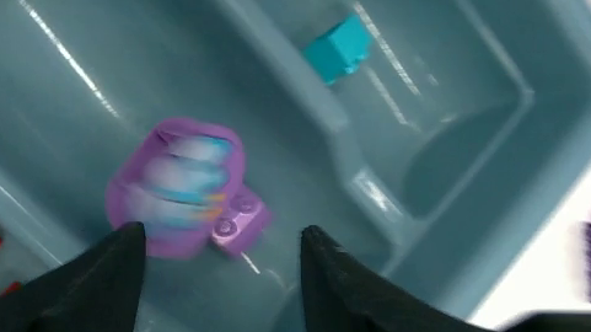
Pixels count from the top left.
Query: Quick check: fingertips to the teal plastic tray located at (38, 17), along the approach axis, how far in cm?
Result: approx. 13.1 centimeters
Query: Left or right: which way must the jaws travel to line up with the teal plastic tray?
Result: left
